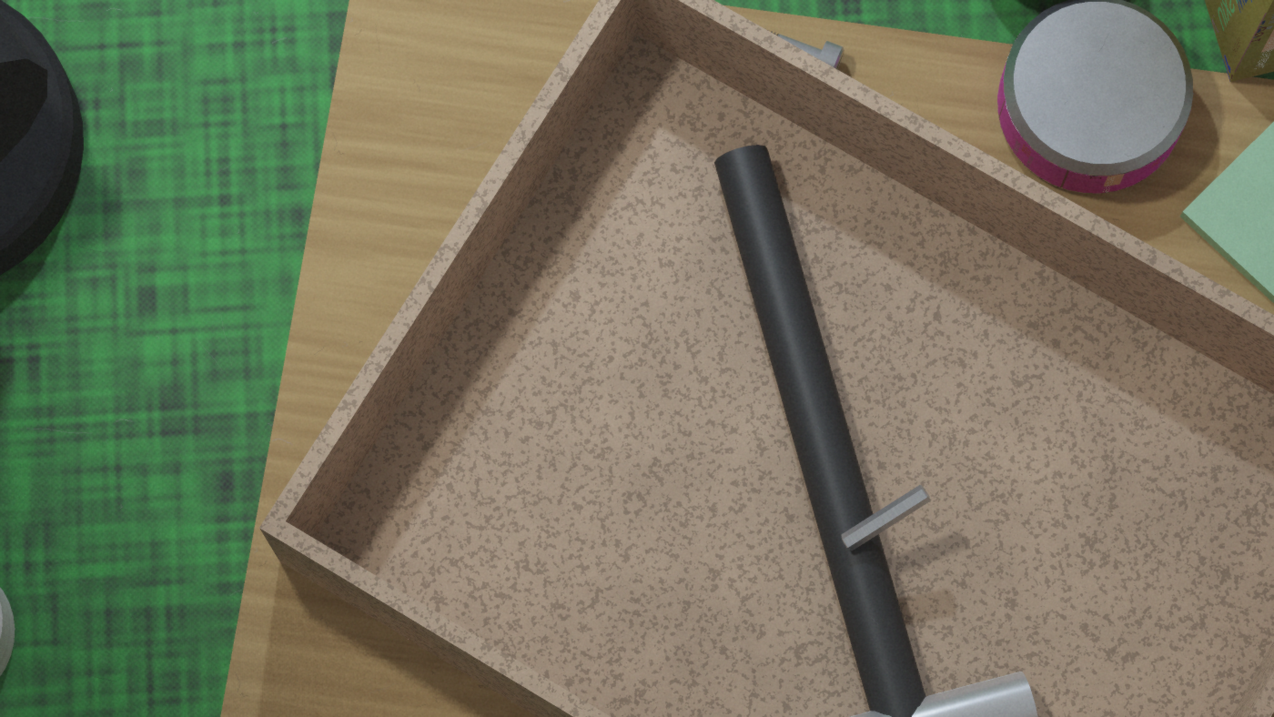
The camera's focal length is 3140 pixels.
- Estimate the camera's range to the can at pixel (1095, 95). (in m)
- 1.40 m.
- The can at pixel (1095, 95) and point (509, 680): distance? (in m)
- 0.37 m.
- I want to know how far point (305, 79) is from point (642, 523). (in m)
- 0.26 m.
